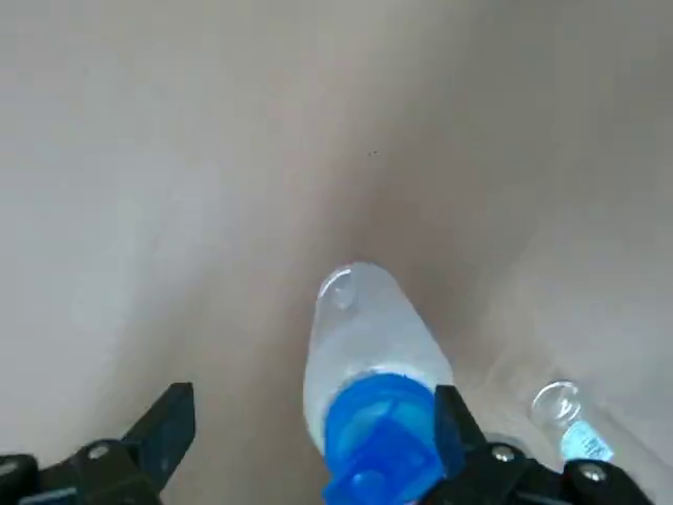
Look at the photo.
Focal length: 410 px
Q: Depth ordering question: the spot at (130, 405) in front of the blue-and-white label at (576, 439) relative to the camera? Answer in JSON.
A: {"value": false}
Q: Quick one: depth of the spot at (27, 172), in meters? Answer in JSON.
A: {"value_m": 0.402}
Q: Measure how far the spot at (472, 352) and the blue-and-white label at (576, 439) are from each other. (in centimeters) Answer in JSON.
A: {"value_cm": 11.9}
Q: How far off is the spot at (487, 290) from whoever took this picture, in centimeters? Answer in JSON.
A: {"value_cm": 42.5}
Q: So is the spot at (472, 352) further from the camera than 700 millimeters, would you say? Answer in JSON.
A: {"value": false}
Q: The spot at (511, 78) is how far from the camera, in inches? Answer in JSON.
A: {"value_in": 15.3}
